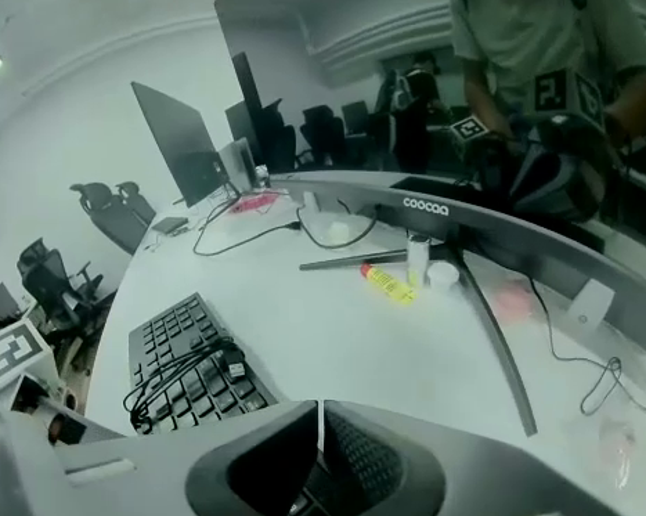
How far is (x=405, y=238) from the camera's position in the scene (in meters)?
0.33

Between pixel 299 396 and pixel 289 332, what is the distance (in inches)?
3.03

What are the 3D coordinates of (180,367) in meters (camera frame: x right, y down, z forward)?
(-0.144, 0.104, 0.166)

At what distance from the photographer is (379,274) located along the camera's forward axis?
0.845 feet

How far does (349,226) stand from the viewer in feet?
1.14

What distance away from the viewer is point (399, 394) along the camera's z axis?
139 millimetres

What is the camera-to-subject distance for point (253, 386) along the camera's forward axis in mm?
151

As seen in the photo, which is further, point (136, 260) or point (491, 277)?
point (136, 260)

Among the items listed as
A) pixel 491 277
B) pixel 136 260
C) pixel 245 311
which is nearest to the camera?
pixel 491 277

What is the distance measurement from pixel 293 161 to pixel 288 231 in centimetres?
18.0

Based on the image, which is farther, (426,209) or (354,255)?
(354,255)

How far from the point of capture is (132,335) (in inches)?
8.98

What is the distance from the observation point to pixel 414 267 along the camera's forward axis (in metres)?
0.23

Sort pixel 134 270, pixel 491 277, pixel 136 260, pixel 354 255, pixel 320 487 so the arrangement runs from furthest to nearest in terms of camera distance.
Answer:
pixel 136 260, pixel 134 270, pixel 354 255, pixel 491 277, pixel 320 487

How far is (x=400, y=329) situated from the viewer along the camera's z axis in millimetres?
194

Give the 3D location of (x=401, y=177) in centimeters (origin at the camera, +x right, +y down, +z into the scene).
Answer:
(7.2, -7.6, 18.7)

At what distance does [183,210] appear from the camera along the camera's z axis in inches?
46.58

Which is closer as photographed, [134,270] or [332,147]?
[332,147]

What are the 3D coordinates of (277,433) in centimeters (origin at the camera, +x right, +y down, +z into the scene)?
(-1.8, 6.7, 6.2)

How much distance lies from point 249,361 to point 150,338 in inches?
6.09

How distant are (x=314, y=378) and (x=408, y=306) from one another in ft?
0.42

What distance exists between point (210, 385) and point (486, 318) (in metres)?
0.27

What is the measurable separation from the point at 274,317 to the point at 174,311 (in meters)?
0.16
